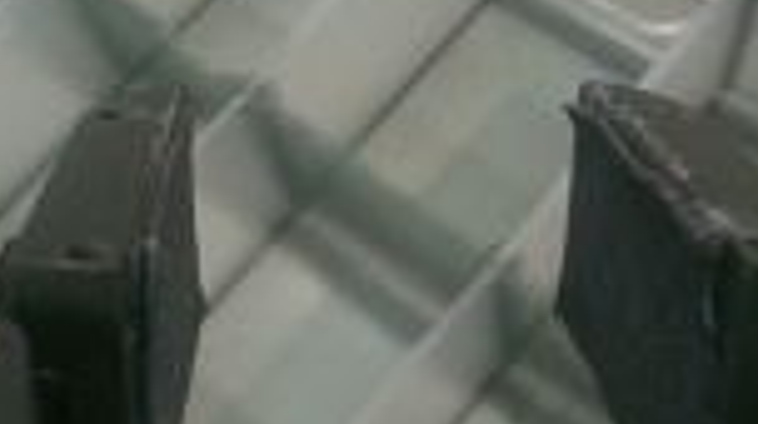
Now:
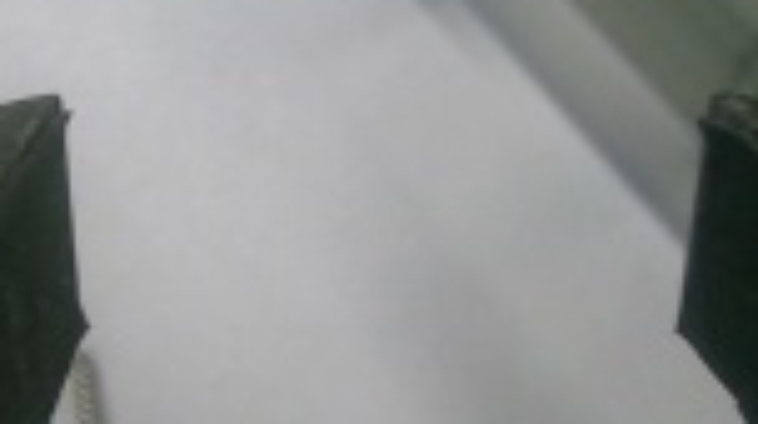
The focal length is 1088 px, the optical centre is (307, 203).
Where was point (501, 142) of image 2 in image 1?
out of view
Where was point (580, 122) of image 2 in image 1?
out of view
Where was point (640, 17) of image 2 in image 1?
out of view
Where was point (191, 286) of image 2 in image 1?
out of view
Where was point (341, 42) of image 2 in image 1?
out of view
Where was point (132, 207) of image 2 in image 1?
out of view
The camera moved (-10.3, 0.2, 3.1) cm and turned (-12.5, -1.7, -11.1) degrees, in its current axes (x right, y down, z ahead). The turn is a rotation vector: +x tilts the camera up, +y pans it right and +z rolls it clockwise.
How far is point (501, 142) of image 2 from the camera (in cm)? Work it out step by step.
Match in image 1: out of view, so can't triangulate
Estimated depth ≈ 17.5 cm
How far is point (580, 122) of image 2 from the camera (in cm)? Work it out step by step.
Match in image 1: out of view, so can't triangulate
Estimated depth ≈ 17.3 cm
